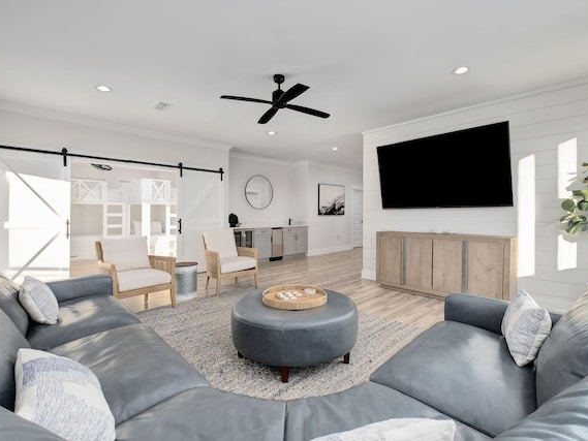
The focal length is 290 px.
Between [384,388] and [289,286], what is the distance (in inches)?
60.5

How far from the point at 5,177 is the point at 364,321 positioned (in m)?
4.88

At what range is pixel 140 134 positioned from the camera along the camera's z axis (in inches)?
196

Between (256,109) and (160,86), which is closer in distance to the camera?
(160,86)

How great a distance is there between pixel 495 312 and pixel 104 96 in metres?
4.51

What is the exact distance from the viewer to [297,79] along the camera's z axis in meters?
3.07

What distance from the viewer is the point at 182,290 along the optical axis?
12.8ft

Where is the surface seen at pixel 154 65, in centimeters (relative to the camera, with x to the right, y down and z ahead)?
(-134, -149, 286)

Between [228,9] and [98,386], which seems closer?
[98,386]

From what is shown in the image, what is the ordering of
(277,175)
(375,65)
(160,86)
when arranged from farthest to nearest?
(277,175)
(160,86)
(375,65)

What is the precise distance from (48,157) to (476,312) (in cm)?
541

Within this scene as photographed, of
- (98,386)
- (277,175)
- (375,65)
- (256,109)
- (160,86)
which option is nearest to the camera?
(98,386)

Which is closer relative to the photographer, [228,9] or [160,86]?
[228,9]

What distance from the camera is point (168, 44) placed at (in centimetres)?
251

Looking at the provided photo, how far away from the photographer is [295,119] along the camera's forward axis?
438 centimetres

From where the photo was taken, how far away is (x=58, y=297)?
2.39 m

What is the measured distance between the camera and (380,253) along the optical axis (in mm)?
4401

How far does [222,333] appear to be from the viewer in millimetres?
2799

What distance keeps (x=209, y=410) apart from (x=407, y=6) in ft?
8.52

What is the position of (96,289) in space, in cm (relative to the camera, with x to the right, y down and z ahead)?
(-170, 60, 259)

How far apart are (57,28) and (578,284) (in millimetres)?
5479

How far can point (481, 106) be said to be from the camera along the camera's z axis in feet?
12.3

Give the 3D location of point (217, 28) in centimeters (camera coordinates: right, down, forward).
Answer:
(-59, -149, 228)
